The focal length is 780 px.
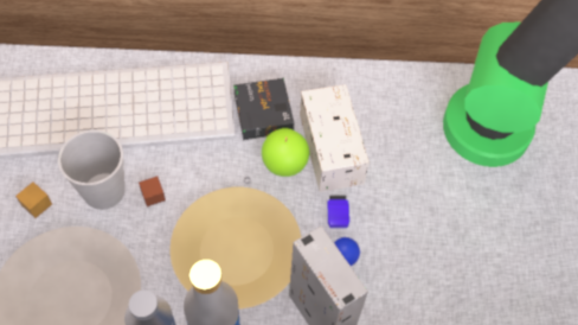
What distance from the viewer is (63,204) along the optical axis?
42.31 inches

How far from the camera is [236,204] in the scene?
3.507 feet

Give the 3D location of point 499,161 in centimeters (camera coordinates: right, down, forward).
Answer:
(30.1, -0.1, 110.3)

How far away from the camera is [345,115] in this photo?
1.08m

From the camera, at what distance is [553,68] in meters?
0.94

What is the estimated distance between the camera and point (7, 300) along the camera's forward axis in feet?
3.26

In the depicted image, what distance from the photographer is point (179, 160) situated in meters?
1.11

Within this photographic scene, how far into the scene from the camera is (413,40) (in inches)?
60.87

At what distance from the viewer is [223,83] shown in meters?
1.16

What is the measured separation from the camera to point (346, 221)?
3.477 feet

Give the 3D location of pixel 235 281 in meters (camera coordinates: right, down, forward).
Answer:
(-0.069, 0.154, 1.023)
